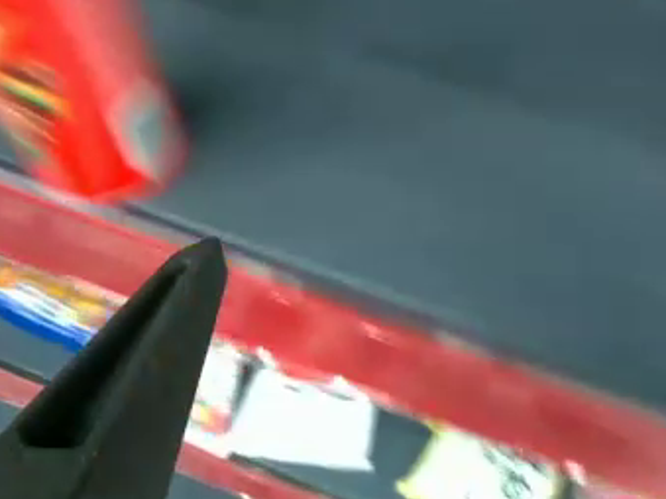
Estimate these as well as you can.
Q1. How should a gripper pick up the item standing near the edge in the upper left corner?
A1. Close on its sides gently so it isn't crushed, and lift it clear of the shelf edge before moving away.

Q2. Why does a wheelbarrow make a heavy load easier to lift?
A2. It works as a lever, with the wheel as the pivot, so the wheel carries part of the load.

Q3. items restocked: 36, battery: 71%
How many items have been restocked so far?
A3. 36 items

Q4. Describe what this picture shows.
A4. A blurry, tilted view of dark shelves with red front edges, with a red package on the upper one, various packaged items below, and a black gripper finger at the lower left.

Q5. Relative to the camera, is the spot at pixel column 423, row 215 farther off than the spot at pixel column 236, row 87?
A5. No.

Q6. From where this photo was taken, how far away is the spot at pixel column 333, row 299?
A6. 26.4 centimetres.

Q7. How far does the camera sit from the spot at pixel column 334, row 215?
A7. 28.9 centimetres.

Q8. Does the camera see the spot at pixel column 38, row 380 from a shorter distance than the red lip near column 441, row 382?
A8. No.

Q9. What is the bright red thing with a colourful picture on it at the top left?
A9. It looks like a red package, though it is too blurry to tell what is inside.

